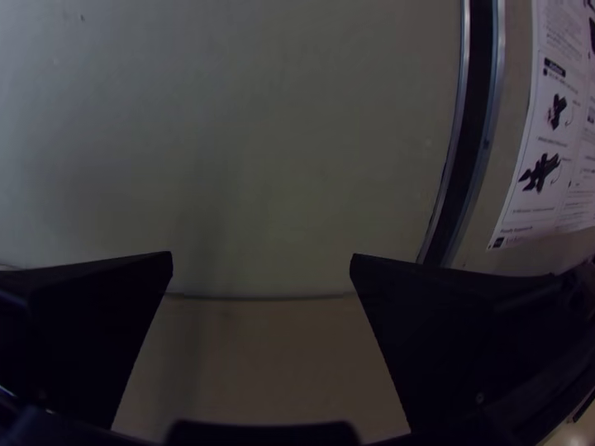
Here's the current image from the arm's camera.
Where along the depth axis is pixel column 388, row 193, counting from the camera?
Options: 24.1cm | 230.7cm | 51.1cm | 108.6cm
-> 51.1cm
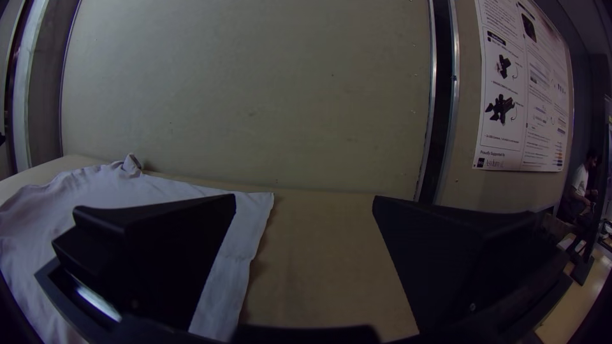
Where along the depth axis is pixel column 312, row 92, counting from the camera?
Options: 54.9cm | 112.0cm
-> 54.9cm
